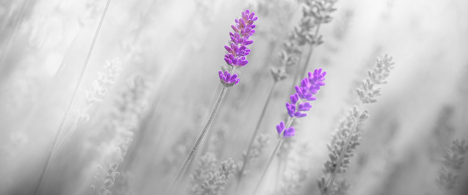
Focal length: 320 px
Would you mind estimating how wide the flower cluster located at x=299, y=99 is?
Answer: 0.015 meters.
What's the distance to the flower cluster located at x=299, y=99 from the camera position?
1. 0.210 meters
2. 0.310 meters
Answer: 1. 0.210 meters
